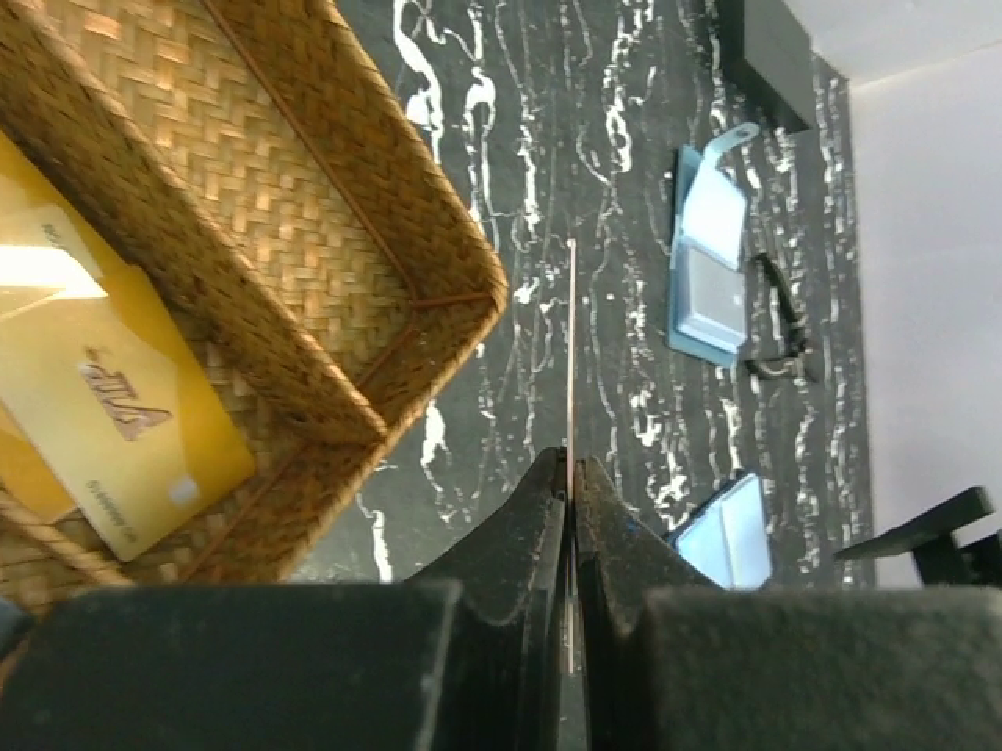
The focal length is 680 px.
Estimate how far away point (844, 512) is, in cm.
80.5
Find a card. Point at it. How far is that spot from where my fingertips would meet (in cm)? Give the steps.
Where the fingertips would meet: at (568, 462), depth ≈ 14.9 cm
Card: at (91, 371), depth ≈ 21.2 cm
Forward = object depth − fingertip depth = 21.2 − 14.9 = 6.3 cm
Right of the fingertips ≈ -15.2 cm
Down from the fingertips ≈ -2.1 cm
Straight-line distance = √(forward² + right² + down²) = √(6.3² + (-15.2)² + (-2.1)²) = 16.6 cm
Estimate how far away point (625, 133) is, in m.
0.47
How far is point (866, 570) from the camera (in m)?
0.88
